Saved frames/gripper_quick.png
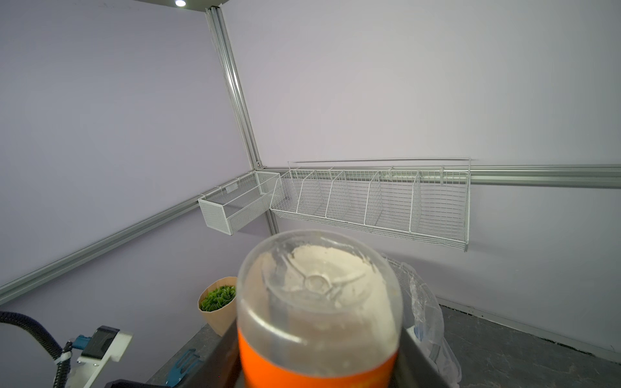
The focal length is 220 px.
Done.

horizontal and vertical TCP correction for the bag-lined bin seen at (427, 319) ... Right: 180 mm and down: 240 mm
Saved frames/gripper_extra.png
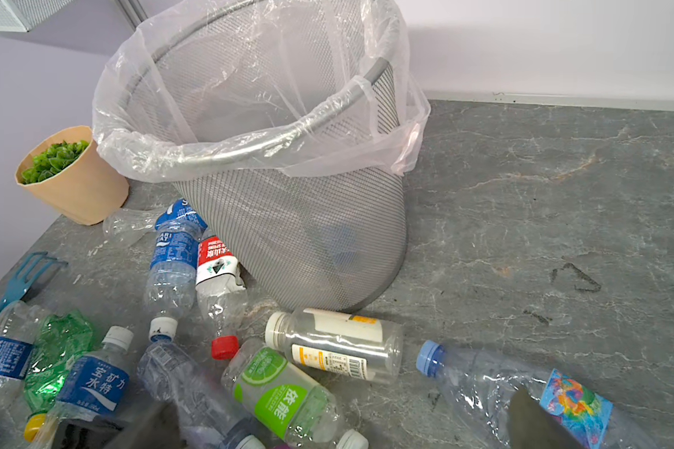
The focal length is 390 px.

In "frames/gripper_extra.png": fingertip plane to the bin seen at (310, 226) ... 241 mm
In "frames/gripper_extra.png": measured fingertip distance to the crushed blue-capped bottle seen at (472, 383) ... 307 mm
